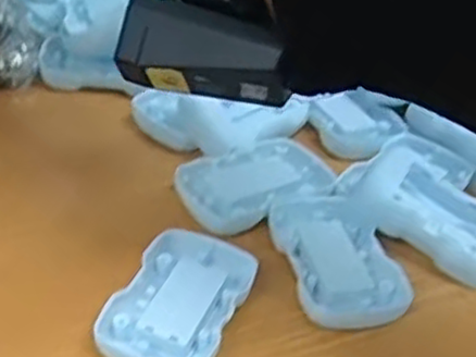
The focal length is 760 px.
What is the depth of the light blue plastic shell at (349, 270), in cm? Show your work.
Endpoints: (313, 194), (372, 329)
True size ≈ 7.7 cm
Size in the image = √((372 - 313)² + (329 - 194)²) = 147 px
Distance = focal length × true size / size in the image = 760 × 7.7 / 147 = 39.8 cm
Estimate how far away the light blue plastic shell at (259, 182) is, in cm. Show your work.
Endpoints: (188, 213), (312, 152)
True size ≈ 7.9 cm
Size in the image = √((312 - 188)² + (213 - 152)²) = 138 px
Distance = focal length × true size / size in the image = 760 × 7.9 / 138 = 43.5 cm
